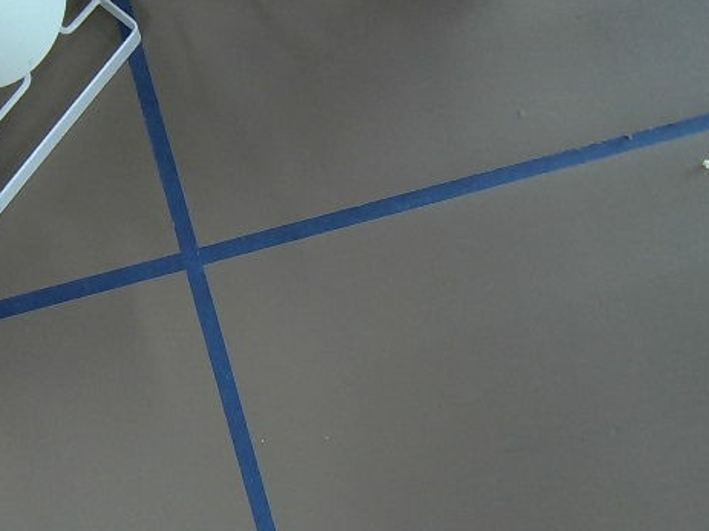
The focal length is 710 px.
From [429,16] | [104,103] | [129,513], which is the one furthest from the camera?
[429,16]

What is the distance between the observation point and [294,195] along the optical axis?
0.408 m

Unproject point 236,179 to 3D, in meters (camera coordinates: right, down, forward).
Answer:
(-0.067, -0.049, 0.404)

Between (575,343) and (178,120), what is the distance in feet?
0.858

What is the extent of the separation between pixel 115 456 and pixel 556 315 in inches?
10.28

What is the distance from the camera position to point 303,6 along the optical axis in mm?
422

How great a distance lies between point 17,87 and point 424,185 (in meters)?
0.236

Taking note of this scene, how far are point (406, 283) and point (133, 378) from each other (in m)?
0.161

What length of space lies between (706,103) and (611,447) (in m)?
0.217

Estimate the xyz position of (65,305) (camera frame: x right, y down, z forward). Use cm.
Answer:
(-15.8, 2.2, 38.3)

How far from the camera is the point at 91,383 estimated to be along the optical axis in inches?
14.94

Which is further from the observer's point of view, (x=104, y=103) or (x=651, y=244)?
(x=651, y=244)

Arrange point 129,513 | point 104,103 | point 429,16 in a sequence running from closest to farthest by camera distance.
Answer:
point 129,513 < point 104,103 < point 429,16

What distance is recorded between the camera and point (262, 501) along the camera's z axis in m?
0.384

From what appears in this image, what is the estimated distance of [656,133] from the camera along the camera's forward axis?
442mm

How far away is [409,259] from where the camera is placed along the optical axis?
0.412 m

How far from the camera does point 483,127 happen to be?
16.85 inches

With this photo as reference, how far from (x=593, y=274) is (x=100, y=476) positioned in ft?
0.991

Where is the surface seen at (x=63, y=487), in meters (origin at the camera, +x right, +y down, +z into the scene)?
(-0.156, 0.119, 0.370)

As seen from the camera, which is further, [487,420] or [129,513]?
[487,420]

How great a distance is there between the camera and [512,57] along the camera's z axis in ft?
1.430

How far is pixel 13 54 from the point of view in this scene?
11.85 inches
